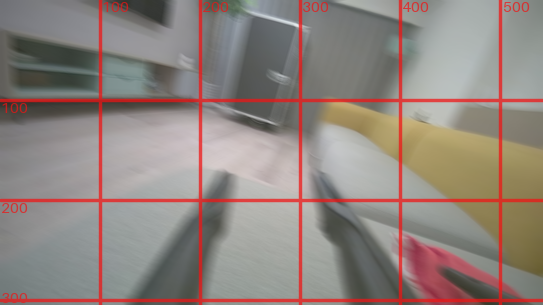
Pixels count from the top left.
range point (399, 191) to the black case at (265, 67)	7.2 ft
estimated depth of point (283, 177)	4.9 ft
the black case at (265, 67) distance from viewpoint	8.1 ft
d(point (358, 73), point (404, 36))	2.7 ft
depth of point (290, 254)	0.9 ft
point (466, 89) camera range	5.1 ft
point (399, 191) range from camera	2.4 ft
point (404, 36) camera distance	10.1 ft
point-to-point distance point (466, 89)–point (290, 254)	6.8 ft
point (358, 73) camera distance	10.9 ft
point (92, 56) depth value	4.8 ft
